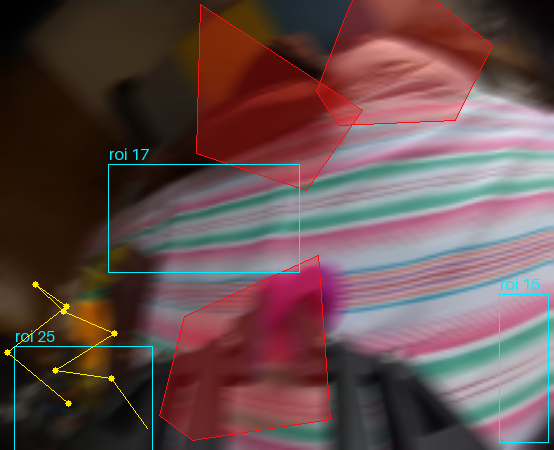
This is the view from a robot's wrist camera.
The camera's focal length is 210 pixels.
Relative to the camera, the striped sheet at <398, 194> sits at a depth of 17 centimetres.
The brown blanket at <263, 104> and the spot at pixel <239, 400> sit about 34 centimetres from each other.
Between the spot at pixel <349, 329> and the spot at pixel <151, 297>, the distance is 25 centimetres.
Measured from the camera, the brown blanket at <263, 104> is 25 centimetres away.
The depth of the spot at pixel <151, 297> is 25 centimetres.
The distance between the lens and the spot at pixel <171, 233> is 29 centimetres.
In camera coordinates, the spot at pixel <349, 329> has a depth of 14 centimetres.
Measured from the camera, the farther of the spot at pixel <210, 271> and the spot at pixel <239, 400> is the spot at pixel <210, 271>.
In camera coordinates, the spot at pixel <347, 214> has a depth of 18 centimetres.
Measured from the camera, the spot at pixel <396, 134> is 20 centimetres away.
